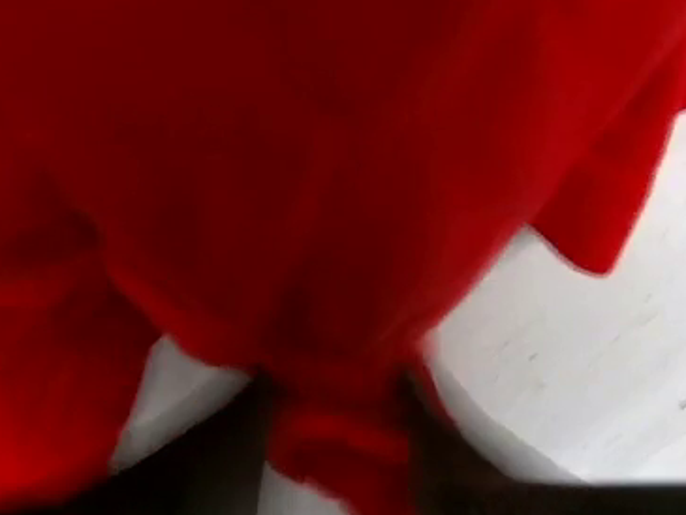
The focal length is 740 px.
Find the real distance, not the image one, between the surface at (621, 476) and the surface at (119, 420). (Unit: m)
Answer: Around 0.128 m
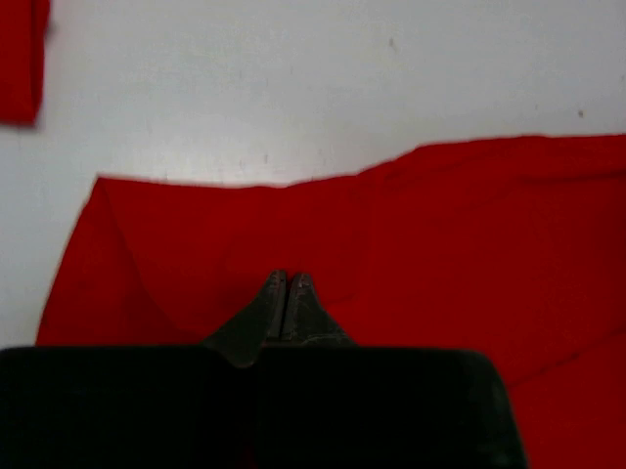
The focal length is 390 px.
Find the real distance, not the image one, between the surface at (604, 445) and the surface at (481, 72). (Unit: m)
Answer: Around 0.357 m
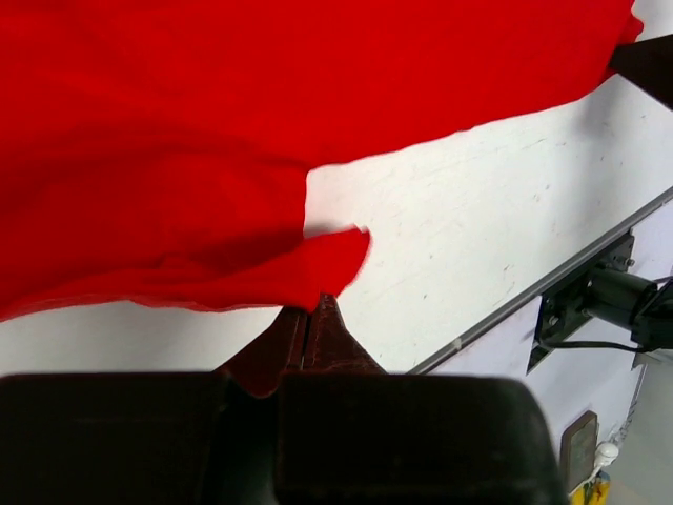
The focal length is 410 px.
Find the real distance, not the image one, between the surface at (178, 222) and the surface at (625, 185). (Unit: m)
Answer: Around 0.528 m
